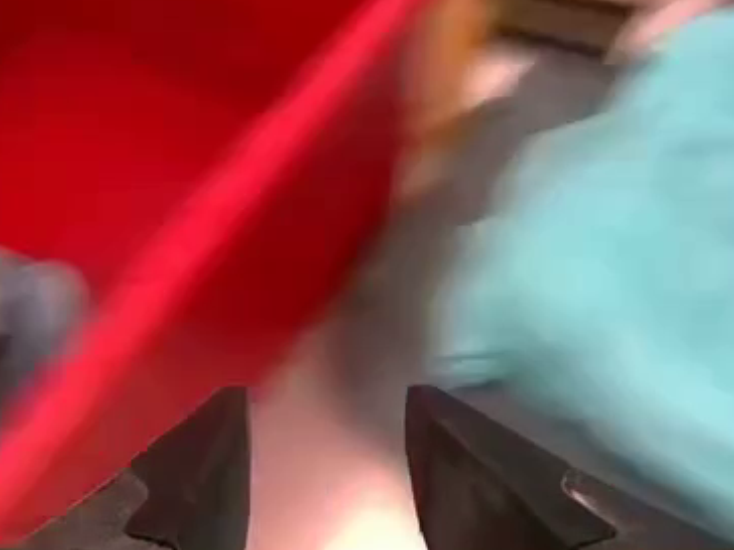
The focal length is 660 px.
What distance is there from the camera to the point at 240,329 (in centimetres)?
30.0

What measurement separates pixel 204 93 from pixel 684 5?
15.22 inches

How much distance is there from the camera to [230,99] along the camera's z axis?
0.514m

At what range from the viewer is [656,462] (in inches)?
11.50

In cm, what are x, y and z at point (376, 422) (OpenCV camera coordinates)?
(0.4, 8.8, 39.4)

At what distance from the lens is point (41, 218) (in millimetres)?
472

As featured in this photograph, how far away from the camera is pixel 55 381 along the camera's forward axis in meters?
0.198

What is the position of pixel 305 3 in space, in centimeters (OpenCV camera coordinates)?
(-3.9, -16.7, 40.6)

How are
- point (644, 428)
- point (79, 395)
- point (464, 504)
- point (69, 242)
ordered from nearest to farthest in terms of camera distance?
point (464, 504) → point (79, 395) → point (644, 428) → point (69, 242)

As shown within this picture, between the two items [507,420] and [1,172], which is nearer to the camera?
[507,420]

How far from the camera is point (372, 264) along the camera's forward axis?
1.426 ft

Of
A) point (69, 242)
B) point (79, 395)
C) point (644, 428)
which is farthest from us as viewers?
point (69, 242)

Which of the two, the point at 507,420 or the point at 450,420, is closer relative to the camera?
the point at 450,420

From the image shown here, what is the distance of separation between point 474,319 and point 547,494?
261mm

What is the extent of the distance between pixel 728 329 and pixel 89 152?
17.48 inches

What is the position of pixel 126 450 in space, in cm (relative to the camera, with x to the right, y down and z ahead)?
(-9.6, 7.0, 24.6)

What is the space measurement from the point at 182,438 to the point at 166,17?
18.52 inches

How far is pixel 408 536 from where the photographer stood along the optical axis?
358 millimetres

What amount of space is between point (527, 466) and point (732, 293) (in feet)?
0.889

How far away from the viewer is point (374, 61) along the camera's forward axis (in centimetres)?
28.1

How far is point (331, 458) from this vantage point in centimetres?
38.4

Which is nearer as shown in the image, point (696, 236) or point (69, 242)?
point (696, 236)

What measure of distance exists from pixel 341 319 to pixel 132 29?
298mm
